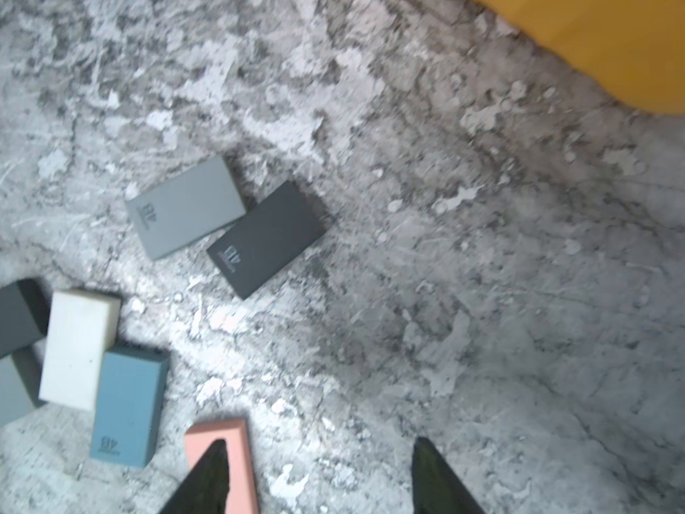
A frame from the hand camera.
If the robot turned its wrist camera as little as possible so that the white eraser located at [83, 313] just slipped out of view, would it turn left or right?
Right
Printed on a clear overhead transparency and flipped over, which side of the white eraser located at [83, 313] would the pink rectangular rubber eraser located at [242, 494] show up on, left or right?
Left
